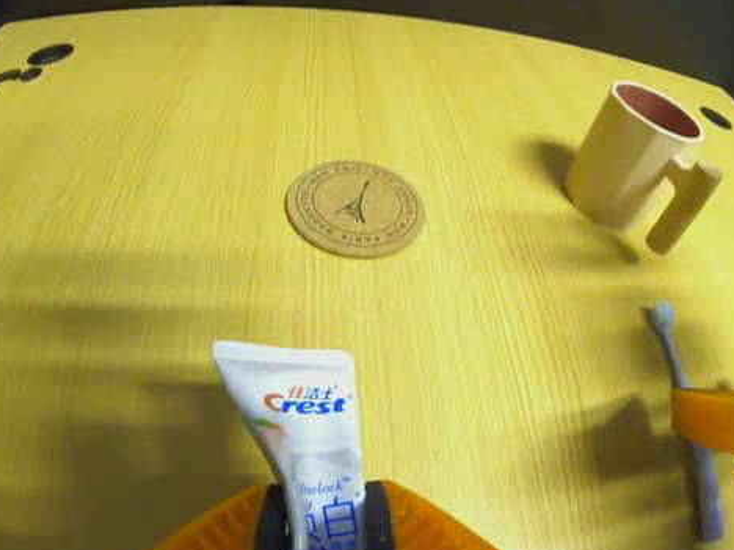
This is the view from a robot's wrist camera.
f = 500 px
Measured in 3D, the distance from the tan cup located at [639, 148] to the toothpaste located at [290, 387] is 29.9cm.
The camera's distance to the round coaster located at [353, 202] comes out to 33.2cm.
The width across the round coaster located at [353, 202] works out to 9.2cm.
